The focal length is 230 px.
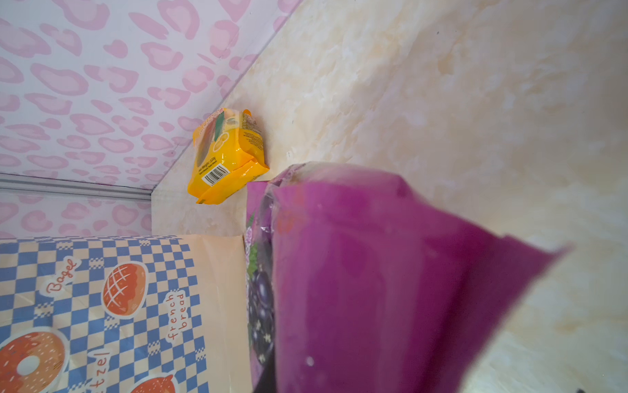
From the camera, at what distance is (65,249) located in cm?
24.7

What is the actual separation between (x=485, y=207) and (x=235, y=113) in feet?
1.173

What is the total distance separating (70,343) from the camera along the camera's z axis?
0.218 m

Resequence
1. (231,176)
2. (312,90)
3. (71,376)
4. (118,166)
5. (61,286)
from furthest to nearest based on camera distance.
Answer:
(118,166), (231,176), (312,90), (61,286), (71,376)

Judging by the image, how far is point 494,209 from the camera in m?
0.192

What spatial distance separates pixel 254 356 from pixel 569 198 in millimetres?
228

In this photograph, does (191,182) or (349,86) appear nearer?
(349,86)

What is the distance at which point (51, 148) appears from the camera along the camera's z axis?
0.561 m

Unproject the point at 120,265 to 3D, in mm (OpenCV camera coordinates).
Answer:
(-228, 76, 271)

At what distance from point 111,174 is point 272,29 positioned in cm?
65.2

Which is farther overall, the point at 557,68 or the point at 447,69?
the point at 447,69

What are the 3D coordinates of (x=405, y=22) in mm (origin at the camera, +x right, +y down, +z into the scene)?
(102, -182, 255)

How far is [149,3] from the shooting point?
0.355 m

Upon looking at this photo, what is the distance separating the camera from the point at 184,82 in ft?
1.603

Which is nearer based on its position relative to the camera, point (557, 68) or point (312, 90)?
point (557, 68)

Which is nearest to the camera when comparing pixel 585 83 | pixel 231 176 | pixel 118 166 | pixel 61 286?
pixel 585 83

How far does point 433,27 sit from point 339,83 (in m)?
0.116

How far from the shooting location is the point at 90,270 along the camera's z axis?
9.88 inches

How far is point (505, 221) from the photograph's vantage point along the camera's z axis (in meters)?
0.187

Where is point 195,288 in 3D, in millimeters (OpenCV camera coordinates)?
(-162, 117, 314)

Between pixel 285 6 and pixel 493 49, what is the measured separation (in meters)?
0.347

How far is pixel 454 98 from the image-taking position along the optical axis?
0.218 metres

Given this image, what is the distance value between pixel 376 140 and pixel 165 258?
0.309m
